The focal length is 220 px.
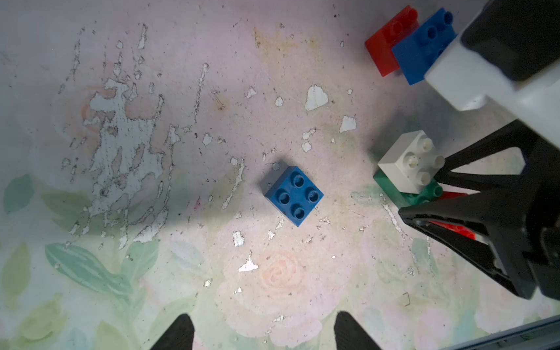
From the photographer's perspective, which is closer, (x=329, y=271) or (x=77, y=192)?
(x=77, y=192)

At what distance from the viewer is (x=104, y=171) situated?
148mm

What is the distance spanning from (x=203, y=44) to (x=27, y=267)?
0.629ft

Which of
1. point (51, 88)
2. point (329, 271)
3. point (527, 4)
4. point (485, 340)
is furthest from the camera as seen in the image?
point (485, 340)

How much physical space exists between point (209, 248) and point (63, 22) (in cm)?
17.3

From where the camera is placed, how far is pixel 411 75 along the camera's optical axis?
183 millimetres

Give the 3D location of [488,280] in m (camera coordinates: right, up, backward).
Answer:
(0.226, -0.108, -0.251)

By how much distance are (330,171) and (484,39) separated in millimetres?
115

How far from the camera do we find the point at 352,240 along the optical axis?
0.203 metres

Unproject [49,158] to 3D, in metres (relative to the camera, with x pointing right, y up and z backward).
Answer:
(-0.156, 0.011, -0.139)

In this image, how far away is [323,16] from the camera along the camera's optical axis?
0.614 ft

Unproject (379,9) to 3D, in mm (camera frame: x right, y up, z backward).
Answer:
(82, 128, -200)

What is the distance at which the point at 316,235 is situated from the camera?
19.3 centimetres

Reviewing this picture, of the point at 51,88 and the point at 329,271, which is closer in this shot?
the point at 51,88

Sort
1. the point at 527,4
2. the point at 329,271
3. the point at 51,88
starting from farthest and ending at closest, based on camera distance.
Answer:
the point at 329,271 > the point at 51,88 > the point at 527,4

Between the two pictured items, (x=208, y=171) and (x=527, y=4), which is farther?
(x=208, y=171)

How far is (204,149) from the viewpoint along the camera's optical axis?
0.165 meters

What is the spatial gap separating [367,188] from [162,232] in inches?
6.91

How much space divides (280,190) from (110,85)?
0.449ft

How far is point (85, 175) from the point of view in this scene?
14.5cm

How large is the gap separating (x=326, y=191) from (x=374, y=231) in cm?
6.1

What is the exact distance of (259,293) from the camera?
18.1 centimetres

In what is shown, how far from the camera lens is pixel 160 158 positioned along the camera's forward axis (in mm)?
157
